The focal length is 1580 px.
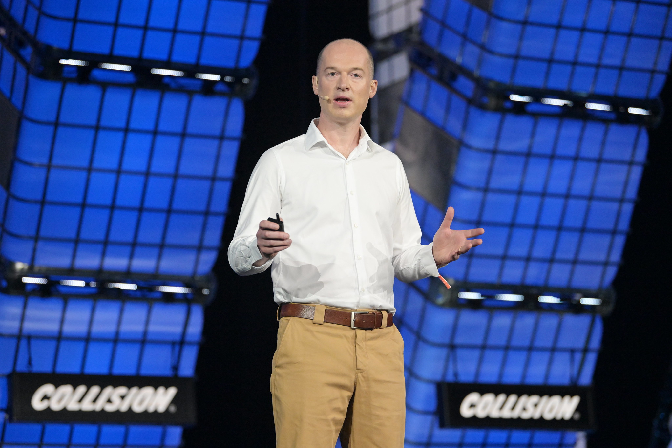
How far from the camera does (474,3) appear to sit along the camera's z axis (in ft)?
58.9

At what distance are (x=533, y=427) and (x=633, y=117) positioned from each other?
12.6ft

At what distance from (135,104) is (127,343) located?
346 cm

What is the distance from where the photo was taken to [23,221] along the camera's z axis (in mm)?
17609

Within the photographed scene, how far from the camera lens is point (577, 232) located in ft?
66.2

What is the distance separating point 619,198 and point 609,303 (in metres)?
1.34

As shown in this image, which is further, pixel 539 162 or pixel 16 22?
pixel 539 162

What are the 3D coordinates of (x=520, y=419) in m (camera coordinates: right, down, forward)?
(2.20, 2.32, 18.77)

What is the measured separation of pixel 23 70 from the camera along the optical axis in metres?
16.4

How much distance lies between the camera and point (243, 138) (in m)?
17.7

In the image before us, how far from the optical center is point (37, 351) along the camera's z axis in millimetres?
19187

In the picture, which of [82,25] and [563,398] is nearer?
[82,25]

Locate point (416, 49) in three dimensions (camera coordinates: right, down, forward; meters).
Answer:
(0.96, -2.07, 18.70)

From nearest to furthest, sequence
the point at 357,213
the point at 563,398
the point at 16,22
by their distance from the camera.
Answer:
the point at 357,213 → the point at 16,22 → the point at 563,398

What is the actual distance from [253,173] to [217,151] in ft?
39.5

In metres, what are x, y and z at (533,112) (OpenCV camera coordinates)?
(2.29, -1.30, 18.34)

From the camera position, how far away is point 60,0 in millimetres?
15687

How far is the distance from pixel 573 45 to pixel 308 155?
41.8 feet

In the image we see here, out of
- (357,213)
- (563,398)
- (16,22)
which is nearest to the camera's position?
(357,213)

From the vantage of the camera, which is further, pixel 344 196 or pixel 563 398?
pixel 563 398

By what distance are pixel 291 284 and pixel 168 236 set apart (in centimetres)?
1314

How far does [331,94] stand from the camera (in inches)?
226

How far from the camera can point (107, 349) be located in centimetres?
1923
